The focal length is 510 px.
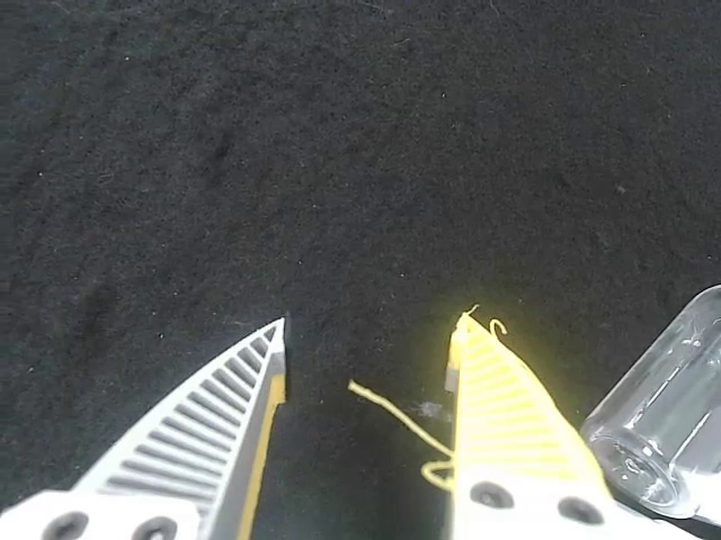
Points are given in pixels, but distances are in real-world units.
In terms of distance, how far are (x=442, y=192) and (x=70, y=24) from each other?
0.164 meters

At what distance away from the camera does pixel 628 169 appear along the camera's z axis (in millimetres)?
232

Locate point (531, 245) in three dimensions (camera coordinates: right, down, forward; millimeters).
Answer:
(76, -7, 212)

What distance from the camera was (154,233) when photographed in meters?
0.186

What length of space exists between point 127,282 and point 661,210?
22.5cm

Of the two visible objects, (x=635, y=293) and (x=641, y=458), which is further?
(x=635, y=293)

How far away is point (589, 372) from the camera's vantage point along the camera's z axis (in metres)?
0.200

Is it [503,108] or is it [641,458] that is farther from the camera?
[503,108]

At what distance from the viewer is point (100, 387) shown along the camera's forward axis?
0.553 ft

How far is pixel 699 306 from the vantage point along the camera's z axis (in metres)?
0.206

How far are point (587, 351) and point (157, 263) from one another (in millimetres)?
167

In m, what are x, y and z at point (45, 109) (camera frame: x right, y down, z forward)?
(-0.113, -0.057, 0.193)

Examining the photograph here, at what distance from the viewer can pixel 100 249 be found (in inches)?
7.15

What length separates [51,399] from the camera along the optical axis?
165 millimetres

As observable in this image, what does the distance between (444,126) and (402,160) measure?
2.6 centimetres

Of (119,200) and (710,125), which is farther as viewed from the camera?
(710,125)

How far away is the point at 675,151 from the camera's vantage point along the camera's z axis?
24.1 centimetres
